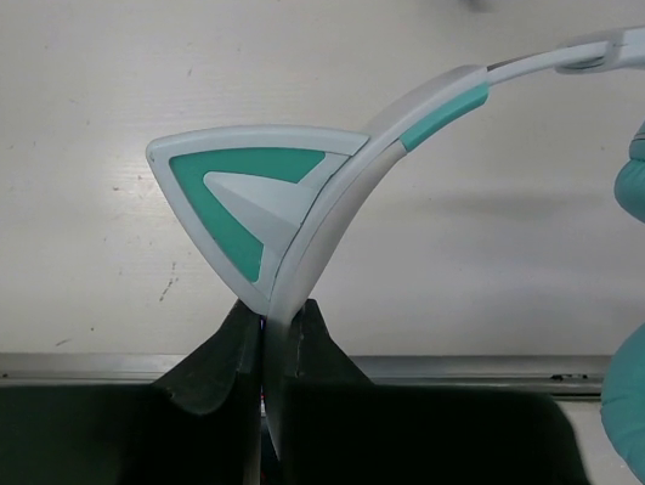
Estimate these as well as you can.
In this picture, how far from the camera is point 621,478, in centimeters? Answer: 46.0 centimeters
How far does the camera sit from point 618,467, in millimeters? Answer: 458 millimeters
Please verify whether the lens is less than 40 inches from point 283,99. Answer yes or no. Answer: yes
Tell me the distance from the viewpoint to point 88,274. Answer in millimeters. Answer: 450 millimeters
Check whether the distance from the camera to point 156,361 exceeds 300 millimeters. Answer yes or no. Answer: yes
